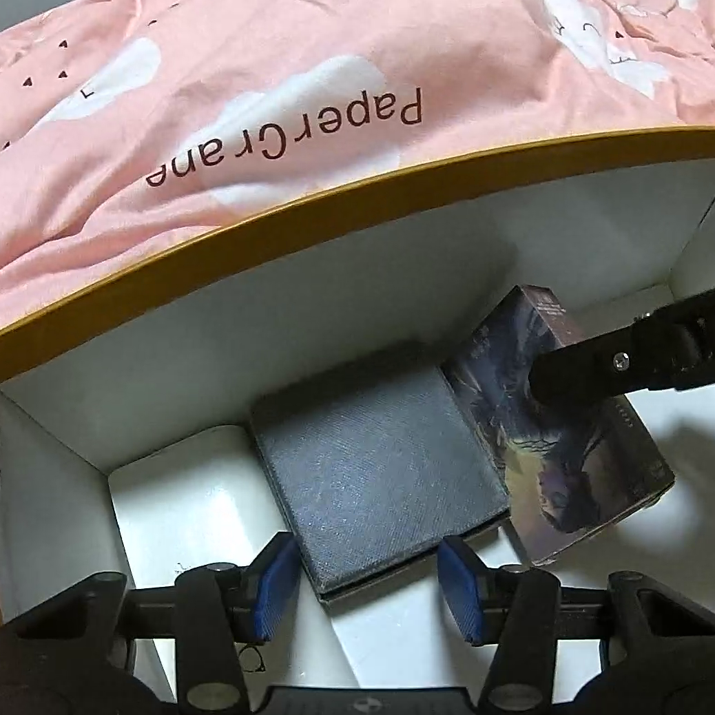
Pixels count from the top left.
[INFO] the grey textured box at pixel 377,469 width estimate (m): 0.071
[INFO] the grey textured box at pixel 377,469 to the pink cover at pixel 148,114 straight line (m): 0.277
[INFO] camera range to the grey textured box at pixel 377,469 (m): 0.175
